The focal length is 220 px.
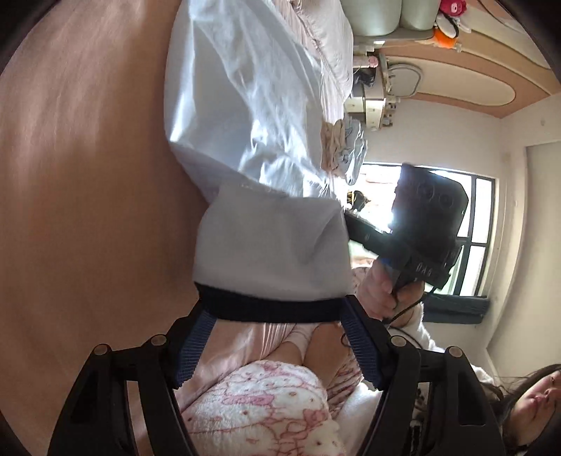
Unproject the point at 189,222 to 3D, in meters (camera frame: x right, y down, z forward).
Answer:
(-0.069, -0.012, 0.158)

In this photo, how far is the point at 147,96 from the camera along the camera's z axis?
99 millimetres

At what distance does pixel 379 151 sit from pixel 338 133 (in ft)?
5.76

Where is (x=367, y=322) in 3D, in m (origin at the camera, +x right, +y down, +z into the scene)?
(0.044, 0.041, 0.093)

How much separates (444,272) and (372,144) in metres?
2.11

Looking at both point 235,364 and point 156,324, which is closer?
point 156,324

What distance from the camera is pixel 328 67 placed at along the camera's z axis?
52.3cm

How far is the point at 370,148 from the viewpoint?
1.88 meters

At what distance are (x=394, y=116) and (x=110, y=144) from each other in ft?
7.71

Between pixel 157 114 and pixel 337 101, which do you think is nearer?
pixel 157 114

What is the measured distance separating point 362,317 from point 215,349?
168 mm

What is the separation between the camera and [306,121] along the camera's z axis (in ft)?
1.03

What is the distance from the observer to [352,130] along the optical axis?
470 mm

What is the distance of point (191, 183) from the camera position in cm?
15.6

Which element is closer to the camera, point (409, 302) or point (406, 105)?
point (409, 302)

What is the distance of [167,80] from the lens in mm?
106

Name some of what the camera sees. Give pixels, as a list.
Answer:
- peach bedcover [87, 175]
- dark navy cuff [274, 309]

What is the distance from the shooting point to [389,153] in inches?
71.82
